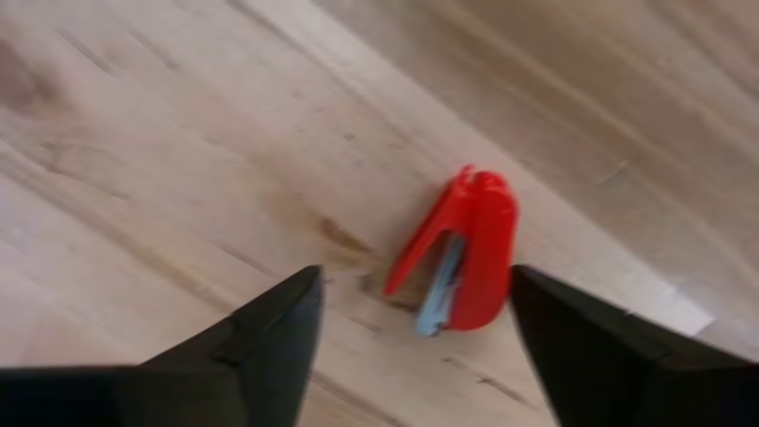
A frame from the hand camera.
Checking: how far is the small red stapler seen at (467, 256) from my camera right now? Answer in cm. 10.8
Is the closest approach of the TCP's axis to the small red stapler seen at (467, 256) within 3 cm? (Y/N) Y
